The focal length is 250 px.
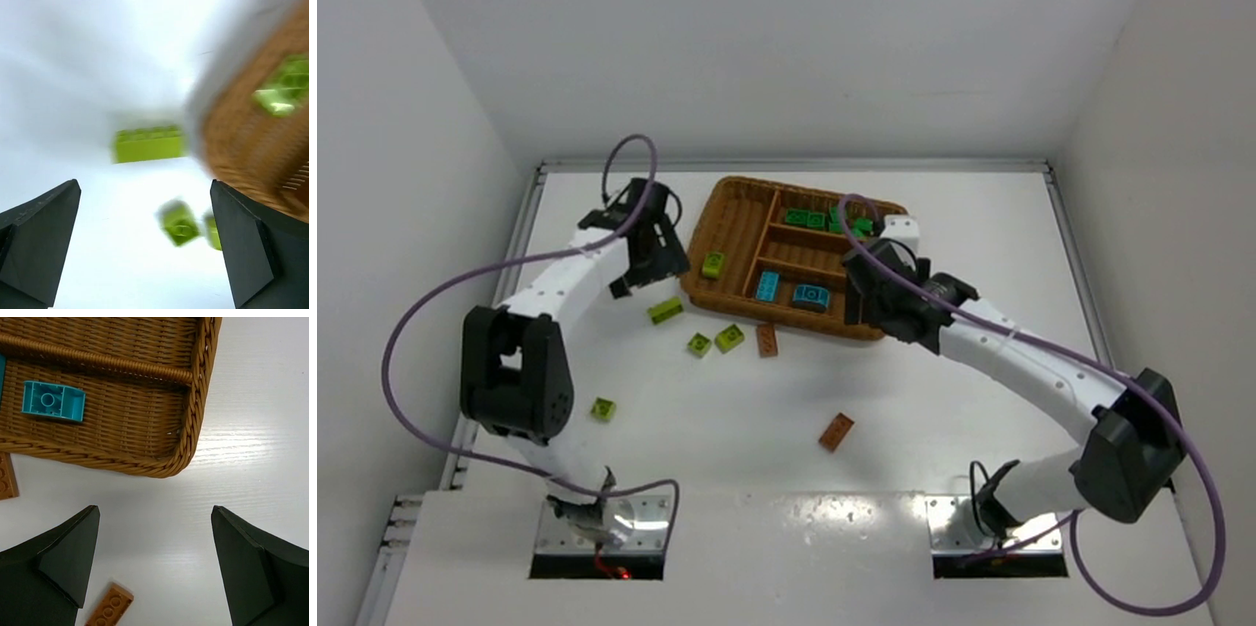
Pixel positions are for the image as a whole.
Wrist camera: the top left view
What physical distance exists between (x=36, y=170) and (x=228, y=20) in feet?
0.743

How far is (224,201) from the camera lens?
0.125 m

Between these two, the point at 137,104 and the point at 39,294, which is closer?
the point at 39,294

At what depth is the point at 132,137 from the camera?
22.1 centimetres

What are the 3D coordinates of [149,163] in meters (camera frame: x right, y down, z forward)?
(-0.005, 0.009, 0.252)

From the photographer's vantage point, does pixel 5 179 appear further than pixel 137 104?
Yes

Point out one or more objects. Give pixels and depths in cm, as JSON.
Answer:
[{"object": "tray", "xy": [244, 136], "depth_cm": 23.9}, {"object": "lime lego", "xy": [148, 143], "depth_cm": 21.5}]

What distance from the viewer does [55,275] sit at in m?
0.114

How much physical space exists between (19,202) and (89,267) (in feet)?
0.358

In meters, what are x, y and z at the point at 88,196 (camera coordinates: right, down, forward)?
(-0.069, 0.044, 0.263)

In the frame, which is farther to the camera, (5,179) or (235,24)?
(5,179)

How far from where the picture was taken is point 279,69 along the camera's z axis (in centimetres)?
19.7

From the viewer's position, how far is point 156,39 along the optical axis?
0.215 metres

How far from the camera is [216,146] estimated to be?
0.612 ft

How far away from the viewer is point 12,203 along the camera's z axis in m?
0.265

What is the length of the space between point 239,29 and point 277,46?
0.203 ft

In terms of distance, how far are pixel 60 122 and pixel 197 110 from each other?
129 millimetres

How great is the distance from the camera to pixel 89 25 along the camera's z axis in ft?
0.693
